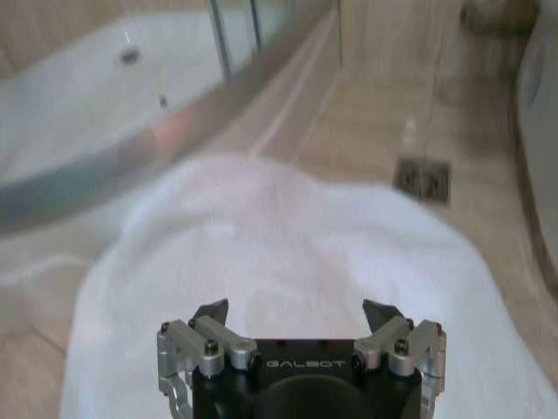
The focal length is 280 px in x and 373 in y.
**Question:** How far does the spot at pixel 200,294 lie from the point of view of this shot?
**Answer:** 31.7 centimetres.

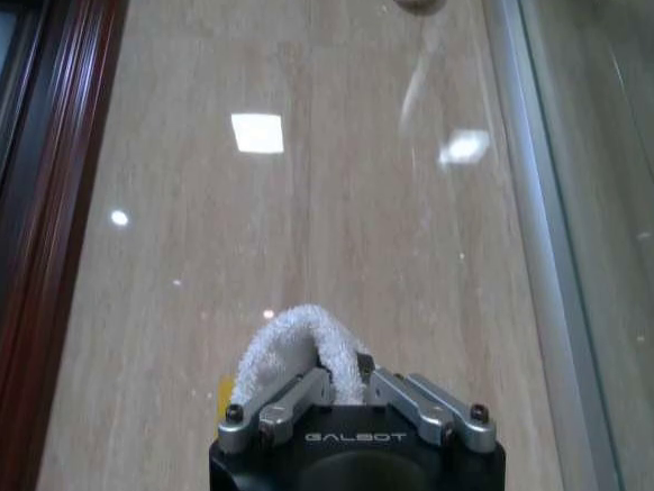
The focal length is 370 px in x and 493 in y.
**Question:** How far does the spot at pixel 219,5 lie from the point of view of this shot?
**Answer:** 52.8 centimetres.

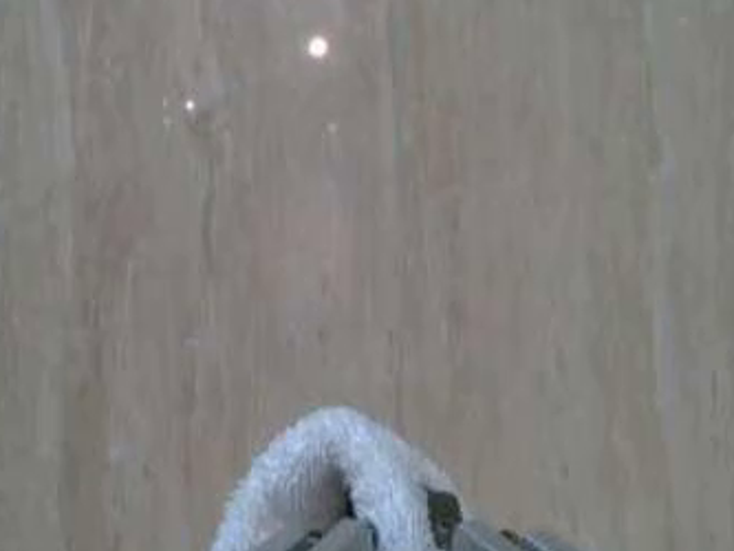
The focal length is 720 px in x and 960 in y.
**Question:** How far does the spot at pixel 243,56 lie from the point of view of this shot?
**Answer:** 35.4 centimetres.

